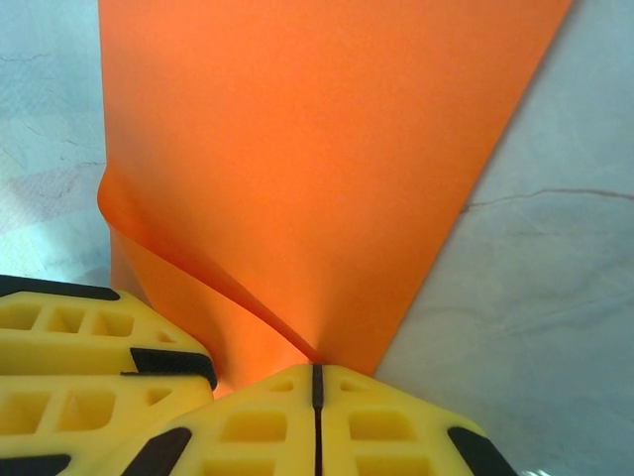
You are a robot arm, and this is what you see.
| depth reading for the surface at [296, 297] | 9.0 centimeters |
| 3D dist the surface at [46, 39] to the surface at [265, 185] | 8.9 centimeters |
| camera-to-surface at [488, 293] distance | 6.3 centimeters |
